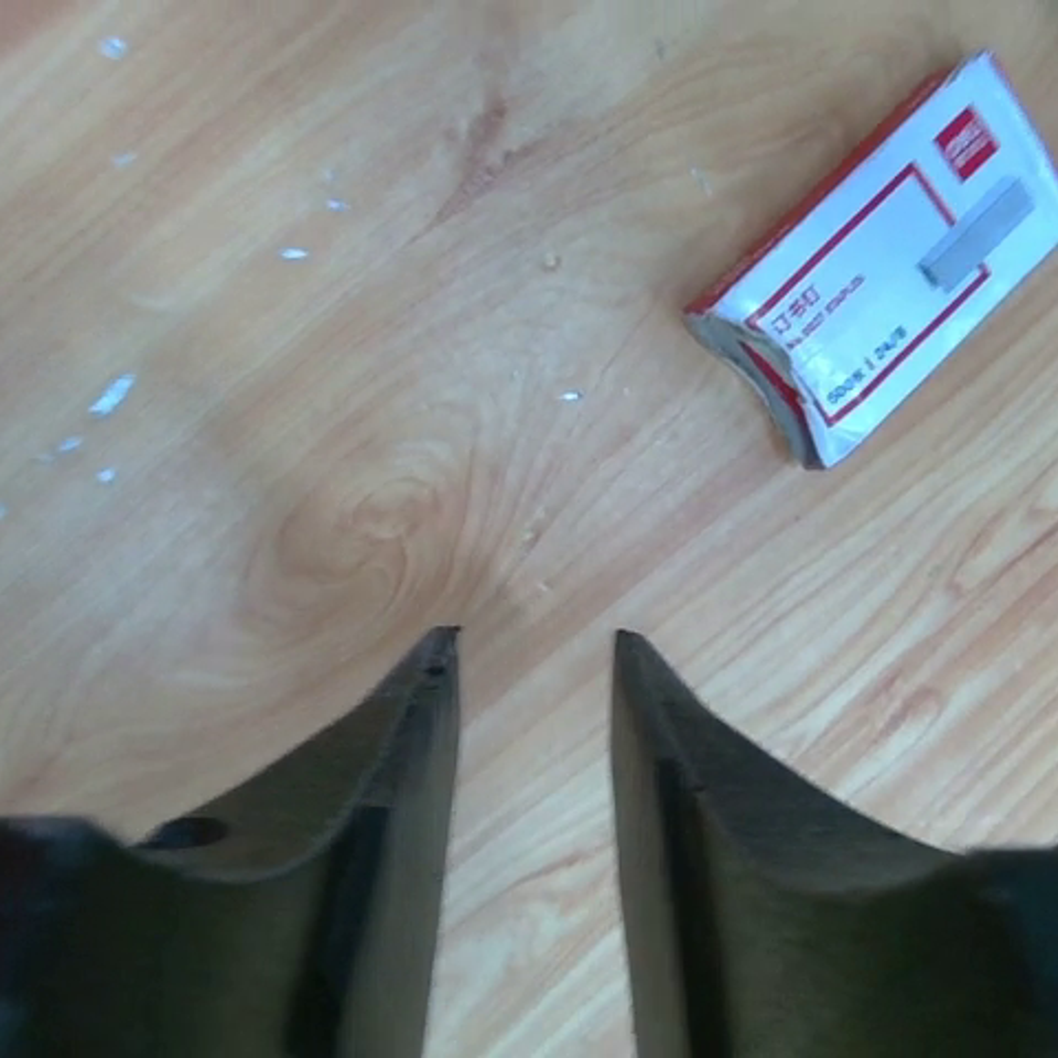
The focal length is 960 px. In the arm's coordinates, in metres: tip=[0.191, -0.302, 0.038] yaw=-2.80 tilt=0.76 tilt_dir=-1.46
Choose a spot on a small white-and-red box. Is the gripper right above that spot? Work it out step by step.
Small white-and-red box: pixel (935, 219)
Spot straight below the gripper: (497, 603)
Gap right in the picture ~ 0.078 m
Gap up in the picture ~ 0.072 m
Picture right, in the arm's axes = (cos(yaw), sin(yaw)) = (cos(-2.80), sin(-2.80)) = (-0.942, -0.335)
Picture up, in the arm's axes = (-sin(yaw), cos(yaw)) = (0.335, -0.942)
Move = gap right * picture right + gap up * picture up = 0.078 * (-0.942, -0.335) + 0.072 * (0.335, -0.942) = (-0.049, -0.094) m
New position = tip + move = (0.191, -0.302) + (-0.049, -0.094) = (0.142, -0.396) m
Length of the move = sqrt((-0.049)**2 + (-0.094)**2) = 0.106 m
Lined up (within 0.02 m)? 0.106 >= 0.02, so no
